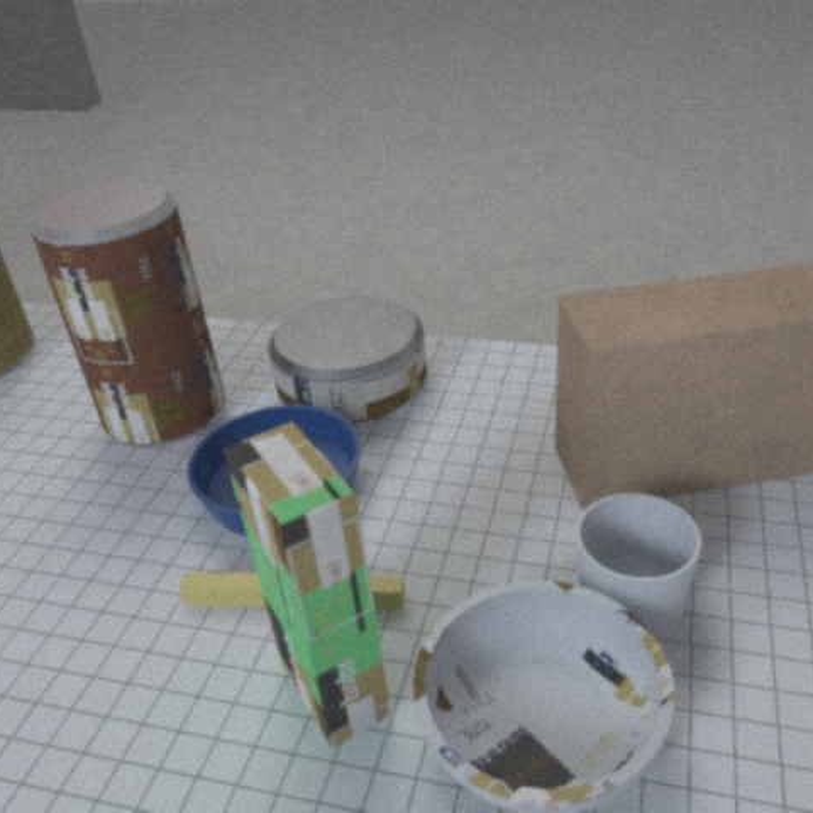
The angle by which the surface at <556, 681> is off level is 0°.
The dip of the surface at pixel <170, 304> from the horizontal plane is 90°.
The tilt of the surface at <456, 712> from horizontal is 38°.
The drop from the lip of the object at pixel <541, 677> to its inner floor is 1 inch.
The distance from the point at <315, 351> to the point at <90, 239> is 5 inches.
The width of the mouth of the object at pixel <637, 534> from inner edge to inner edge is 2 inches.
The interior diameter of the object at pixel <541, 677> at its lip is 3 inches.
